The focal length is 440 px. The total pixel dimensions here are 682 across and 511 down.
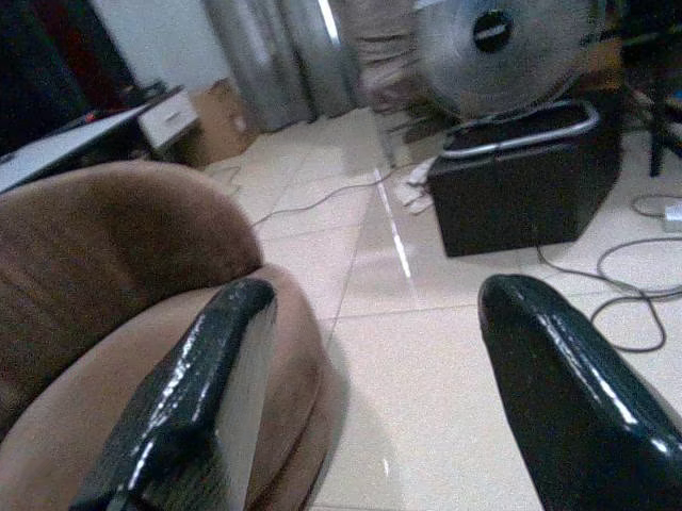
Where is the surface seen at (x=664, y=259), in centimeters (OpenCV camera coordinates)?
(77.5, 0.9, 105.0)

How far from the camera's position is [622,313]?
97.5 cm

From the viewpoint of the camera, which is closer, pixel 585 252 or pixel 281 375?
pixel 281 375

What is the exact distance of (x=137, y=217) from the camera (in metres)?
0.950

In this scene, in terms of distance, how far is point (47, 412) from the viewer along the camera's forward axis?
826 mm

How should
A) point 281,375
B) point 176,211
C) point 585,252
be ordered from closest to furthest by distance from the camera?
1. point 281,375
2. point 176,211
3. point 585,252

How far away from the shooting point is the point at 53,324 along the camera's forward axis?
0.921m

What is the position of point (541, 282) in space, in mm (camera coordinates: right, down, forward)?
(42, 6, 93)

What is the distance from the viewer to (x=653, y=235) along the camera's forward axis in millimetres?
1121

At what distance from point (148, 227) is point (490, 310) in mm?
970

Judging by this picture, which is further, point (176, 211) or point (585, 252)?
point (585, 252)

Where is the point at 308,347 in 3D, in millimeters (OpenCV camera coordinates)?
(-65, 178, 843)

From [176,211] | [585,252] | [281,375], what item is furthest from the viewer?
[585,252]

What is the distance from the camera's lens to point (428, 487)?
83.2 centimetres

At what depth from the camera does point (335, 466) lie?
924mm

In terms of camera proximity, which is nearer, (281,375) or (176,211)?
(281,375)

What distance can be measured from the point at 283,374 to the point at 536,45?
0.910 metres

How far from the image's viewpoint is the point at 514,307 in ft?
0.271

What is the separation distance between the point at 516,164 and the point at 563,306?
1.106 m

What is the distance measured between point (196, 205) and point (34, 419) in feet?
1.659

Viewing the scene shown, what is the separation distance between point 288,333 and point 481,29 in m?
0.814

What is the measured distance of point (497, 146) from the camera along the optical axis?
1.105 metres

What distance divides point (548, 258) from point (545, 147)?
0.308m
